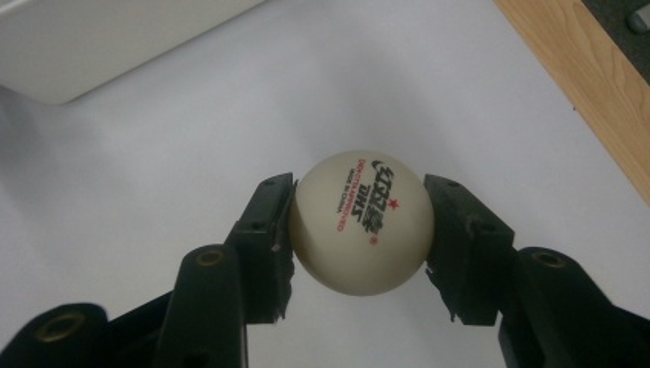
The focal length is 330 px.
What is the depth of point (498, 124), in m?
0.279
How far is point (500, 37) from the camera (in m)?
0.294
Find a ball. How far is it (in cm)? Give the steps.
Pixel: (362, 207)
Opposite edges: (361, 151), (361, 295)
Size in pixels = 295 − 151 = 144 px
Actual size ≈ 3.9 cm
Depth = focal length × actual size ÷ size in pixels = 330 × 3.9 ÷ 144 = 8.9 cm
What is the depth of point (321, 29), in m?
0.282
